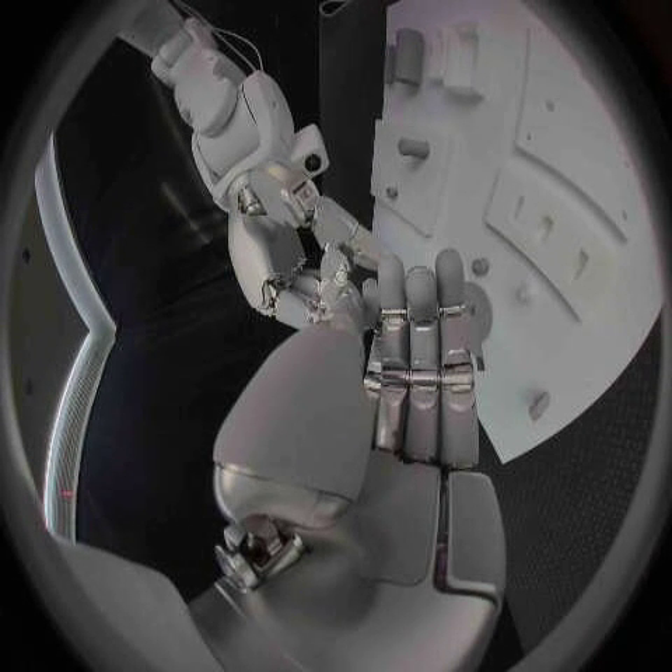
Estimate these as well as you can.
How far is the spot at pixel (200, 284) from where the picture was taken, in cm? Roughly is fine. 144cm
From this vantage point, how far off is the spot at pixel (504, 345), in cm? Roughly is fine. 16cm
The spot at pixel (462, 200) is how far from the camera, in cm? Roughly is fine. 16cm
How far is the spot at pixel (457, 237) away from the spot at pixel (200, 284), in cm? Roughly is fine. 190cm
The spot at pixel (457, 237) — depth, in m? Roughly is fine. 0.19m
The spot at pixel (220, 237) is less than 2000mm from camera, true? Yes
